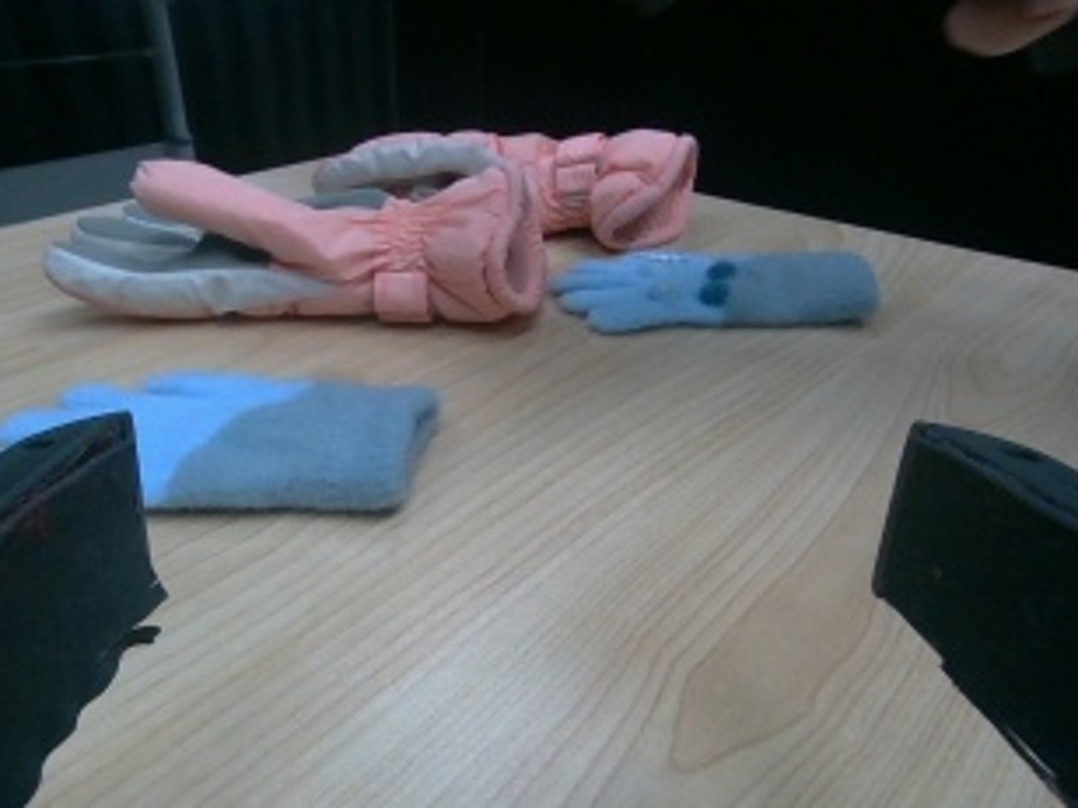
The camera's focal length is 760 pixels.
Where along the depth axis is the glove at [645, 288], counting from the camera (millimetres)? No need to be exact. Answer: ~331 millimeters
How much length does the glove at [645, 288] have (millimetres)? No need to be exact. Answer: ~129 millimeters
